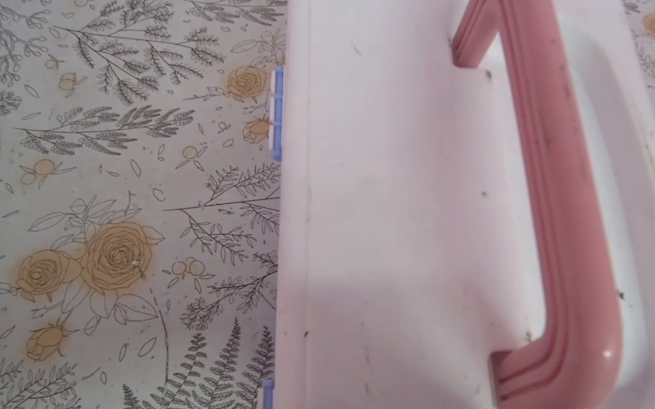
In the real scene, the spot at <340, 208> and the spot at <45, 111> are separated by 27.5 cm, point to point.
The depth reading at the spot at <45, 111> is 29.6 cm.
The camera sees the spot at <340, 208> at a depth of 10.7 cm.
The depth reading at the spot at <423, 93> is 12.0 cm.
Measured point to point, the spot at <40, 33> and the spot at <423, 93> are 31.8 cm apart.
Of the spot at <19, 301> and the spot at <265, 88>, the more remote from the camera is the spot at <265, 88>.
